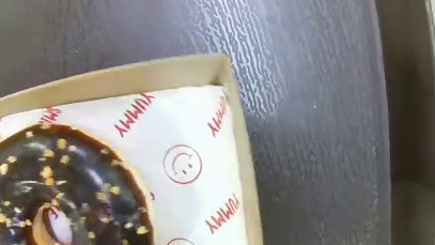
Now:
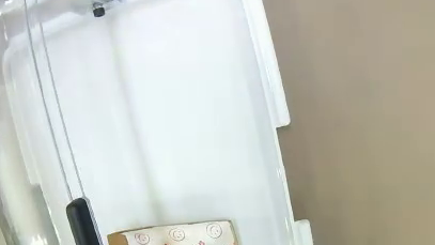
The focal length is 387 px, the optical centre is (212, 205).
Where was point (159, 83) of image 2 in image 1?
hidden
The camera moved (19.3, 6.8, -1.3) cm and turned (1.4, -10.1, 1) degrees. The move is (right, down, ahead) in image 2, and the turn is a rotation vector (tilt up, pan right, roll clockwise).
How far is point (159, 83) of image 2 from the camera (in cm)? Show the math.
Same point in image 1: hidden, so can't triangulate
Estimated depth: about 38.7 cm
